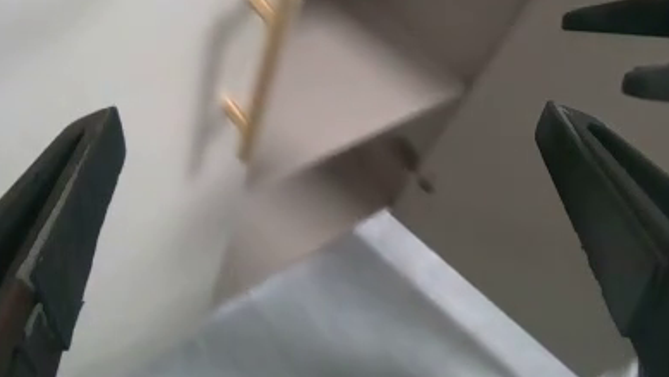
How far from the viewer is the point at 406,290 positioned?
980 mm

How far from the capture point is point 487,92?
0.740 m

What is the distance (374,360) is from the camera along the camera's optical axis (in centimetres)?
89.1

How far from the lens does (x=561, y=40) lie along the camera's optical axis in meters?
0.643

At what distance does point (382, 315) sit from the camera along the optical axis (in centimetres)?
93.6

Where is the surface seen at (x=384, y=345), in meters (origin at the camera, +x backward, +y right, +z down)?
(-0.911, 0.077, 0.247)

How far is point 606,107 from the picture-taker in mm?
636

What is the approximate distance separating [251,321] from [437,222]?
32.7cm

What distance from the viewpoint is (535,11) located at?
64.7 centimetres

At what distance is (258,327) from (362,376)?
17.4cm

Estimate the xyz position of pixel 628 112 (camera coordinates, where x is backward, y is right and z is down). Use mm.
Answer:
(-621, 317, -83)

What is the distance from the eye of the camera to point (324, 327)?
88.5 cm

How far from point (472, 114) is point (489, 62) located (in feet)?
0.264

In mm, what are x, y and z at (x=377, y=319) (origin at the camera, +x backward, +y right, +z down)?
(-930, 68, 211)

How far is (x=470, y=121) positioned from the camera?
78.1 centimetres

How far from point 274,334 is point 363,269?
201 mm

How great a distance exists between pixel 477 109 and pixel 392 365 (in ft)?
1.377
